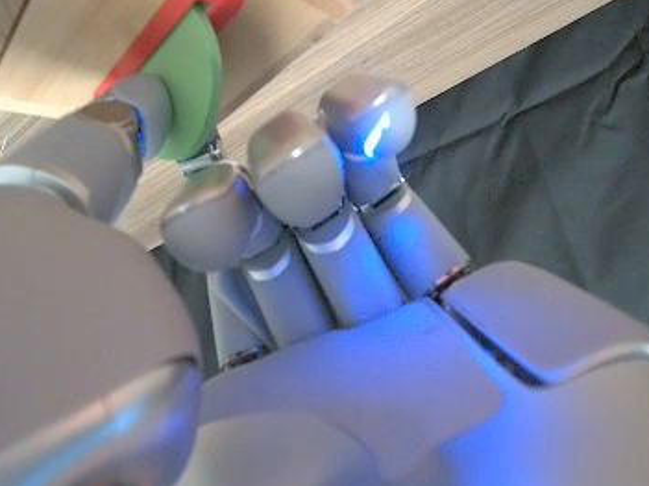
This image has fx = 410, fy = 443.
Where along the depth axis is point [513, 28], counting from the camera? approximately 36.5cm
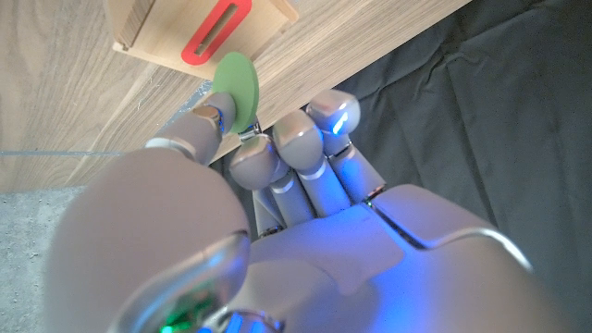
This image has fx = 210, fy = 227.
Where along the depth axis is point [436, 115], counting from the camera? approximately 41.8cm
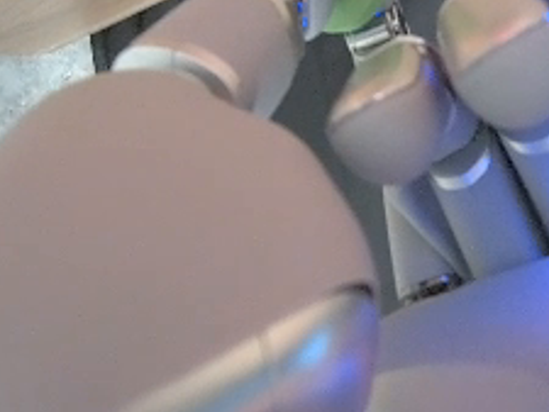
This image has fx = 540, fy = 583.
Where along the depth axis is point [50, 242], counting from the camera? approximately 5.6cm
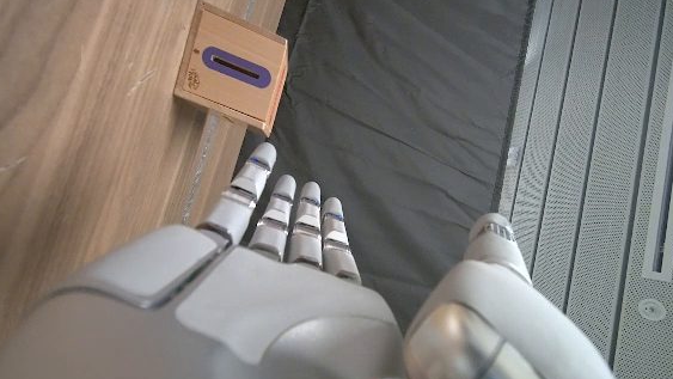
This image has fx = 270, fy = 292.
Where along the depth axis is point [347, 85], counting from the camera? approximately 78.6cm
